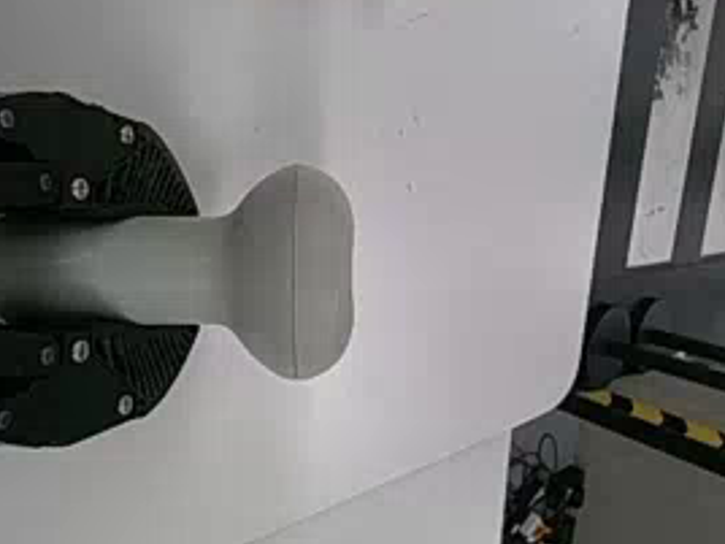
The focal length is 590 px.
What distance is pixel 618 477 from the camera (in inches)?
82.94

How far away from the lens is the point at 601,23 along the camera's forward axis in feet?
1.350

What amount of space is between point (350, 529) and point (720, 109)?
2.752 meters

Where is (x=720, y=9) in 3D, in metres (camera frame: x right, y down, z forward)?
(1.434, -1.051, 2.271)

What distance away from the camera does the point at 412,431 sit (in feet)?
1.202

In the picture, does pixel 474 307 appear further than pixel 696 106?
No

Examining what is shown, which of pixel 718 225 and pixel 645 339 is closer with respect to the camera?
pixel 645 339

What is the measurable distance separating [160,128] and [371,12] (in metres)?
0.120

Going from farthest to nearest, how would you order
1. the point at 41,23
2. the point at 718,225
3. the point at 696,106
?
the point at 718,225 > the point at 696,106 > the point at 41,23

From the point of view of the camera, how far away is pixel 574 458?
2.212m

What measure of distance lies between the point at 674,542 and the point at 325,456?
2115 millimetres

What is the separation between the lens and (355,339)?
1.047ft

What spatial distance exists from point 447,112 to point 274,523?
0.242 m

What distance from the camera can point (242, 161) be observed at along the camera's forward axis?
0.834 feet

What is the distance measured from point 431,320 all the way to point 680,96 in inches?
90.11

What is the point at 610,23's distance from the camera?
0.419 m

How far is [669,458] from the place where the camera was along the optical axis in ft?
6.469

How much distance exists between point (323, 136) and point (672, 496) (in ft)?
7.104

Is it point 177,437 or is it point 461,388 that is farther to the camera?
point 461,388

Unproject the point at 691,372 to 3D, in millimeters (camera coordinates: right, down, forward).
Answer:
(1080, 330, 1888)

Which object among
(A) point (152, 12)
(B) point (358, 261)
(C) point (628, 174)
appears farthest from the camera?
(C) point (628, 174)

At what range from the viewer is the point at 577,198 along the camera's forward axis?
1.439 ft

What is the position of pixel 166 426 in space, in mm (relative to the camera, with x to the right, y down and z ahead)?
(-85, 67, 258)
